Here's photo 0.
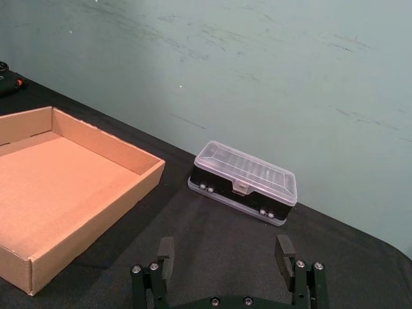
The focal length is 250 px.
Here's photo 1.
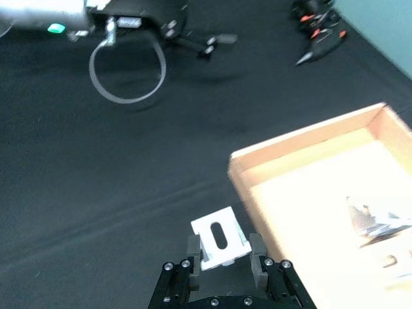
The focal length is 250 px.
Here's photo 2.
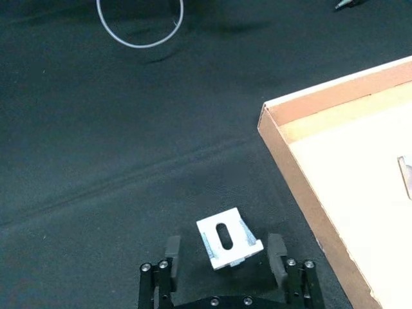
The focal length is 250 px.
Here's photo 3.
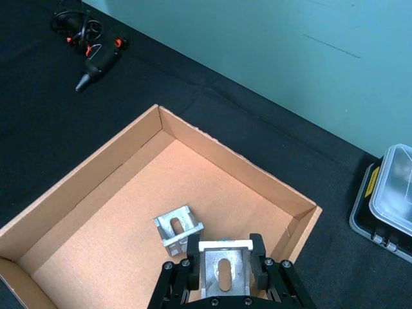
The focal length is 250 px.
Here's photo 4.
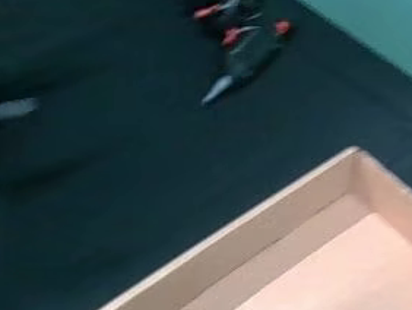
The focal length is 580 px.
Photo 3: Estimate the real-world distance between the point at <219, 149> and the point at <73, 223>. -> 16.1 centimeters
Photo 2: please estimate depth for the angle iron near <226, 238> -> 20.1 centimeters
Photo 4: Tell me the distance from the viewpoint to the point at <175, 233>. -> 37.8 centimeters
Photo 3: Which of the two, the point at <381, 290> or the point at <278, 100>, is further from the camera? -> the point at <278, 100>
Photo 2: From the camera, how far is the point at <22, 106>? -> 26.5 centimeters
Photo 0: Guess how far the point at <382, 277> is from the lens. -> 34.8 centimeters
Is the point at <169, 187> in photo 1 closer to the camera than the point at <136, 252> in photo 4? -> yep
